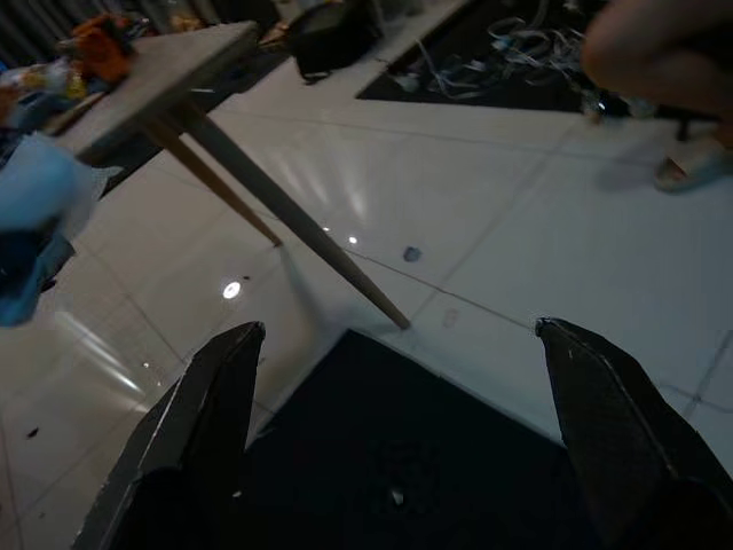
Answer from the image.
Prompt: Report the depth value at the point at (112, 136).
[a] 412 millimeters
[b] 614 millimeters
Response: [b]

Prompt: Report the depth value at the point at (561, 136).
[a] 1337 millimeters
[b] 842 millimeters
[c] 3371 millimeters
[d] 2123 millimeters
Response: [a]

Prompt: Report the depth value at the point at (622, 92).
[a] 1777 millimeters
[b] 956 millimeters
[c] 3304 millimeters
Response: [b]

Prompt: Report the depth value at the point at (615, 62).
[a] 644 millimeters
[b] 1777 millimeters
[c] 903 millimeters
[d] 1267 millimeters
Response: [c]

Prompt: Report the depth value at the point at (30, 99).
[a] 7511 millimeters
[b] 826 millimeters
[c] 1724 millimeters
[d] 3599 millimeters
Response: [b]

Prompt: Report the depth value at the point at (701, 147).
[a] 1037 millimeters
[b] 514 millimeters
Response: [a]

